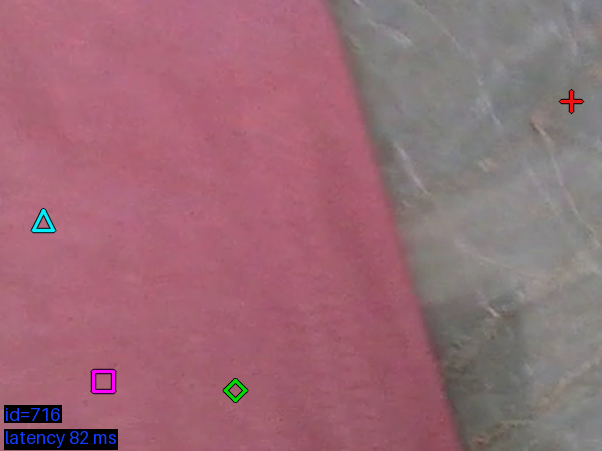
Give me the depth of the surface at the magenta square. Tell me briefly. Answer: 144mm.
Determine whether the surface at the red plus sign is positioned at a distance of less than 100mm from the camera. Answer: No.
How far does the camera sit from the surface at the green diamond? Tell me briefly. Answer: I'd say 138mm.
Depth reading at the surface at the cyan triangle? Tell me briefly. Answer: I'd estimate 153mm.
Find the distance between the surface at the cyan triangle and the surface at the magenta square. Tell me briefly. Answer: Around 36mm, point to point.
